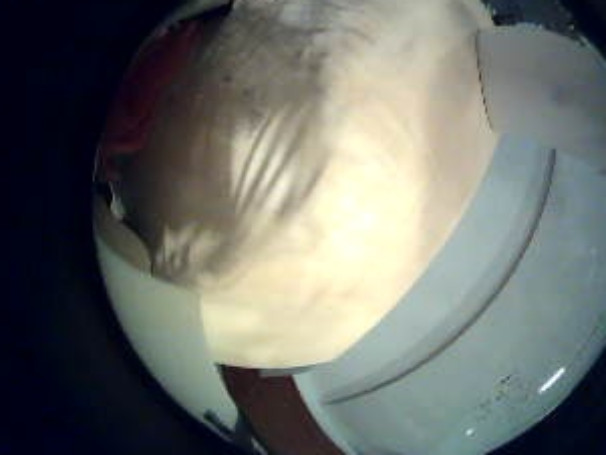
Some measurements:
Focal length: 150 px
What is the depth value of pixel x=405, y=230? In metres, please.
0.119 metres
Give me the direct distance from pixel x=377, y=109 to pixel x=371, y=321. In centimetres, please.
28.5 centimetres
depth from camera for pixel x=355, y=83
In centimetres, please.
5.4 centimetres
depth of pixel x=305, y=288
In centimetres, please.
12.9 centimetres
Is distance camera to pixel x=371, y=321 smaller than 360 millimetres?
yes
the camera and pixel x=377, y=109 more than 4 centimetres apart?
yes
